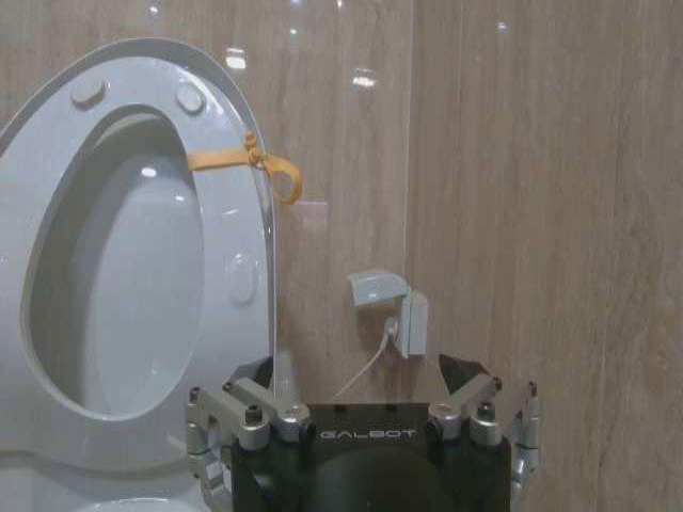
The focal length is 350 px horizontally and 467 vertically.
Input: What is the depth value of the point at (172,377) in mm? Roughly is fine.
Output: I'd estimate 476 millimetres.
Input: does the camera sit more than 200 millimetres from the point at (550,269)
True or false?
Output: True
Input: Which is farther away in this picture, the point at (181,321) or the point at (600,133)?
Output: The point at (181,321) sits farther back.
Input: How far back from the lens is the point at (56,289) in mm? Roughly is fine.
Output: 424 millimetres.
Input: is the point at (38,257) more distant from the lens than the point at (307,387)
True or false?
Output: False
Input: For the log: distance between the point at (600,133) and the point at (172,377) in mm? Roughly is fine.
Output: About 565 millimetres.
